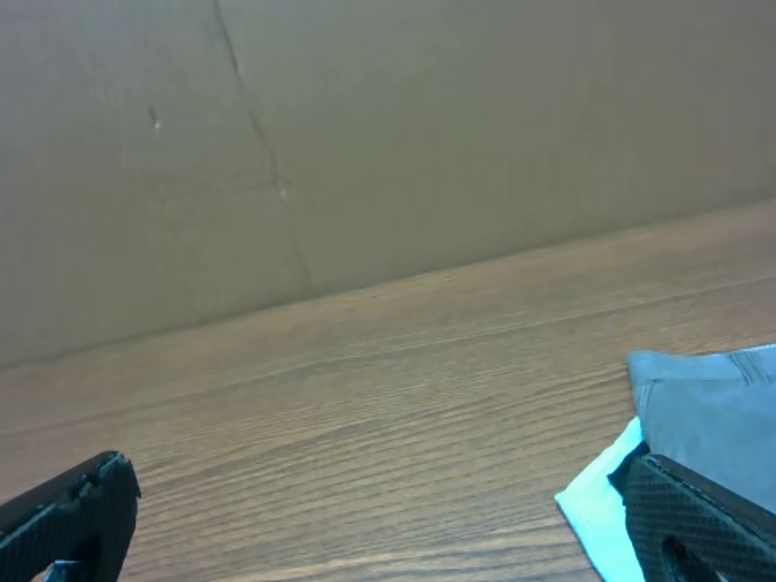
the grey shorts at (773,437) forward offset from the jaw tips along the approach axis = 17 centimetres.
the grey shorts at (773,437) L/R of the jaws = Right.
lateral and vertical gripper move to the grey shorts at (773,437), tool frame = Right 23 centimetres and down 13 centimetres.
